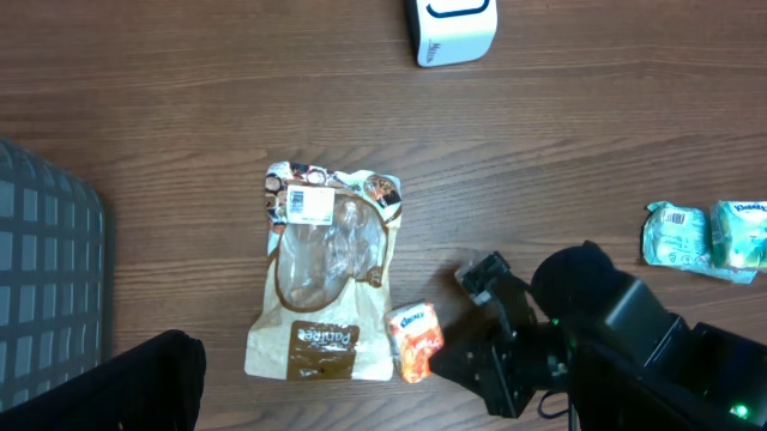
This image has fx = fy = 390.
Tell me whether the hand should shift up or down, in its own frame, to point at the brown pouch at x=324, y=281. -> Down
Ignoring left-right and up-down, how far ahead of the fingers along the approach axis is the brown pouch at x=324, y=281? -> 27.4 cm
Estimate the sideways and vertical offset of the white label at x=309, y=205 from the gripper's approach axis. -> Left by 8.0 cm, then down by 9.7 cm
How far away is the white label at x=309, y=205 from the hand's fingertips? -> 32.7 cm
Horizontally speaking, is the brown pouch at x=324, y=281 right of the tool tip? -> No
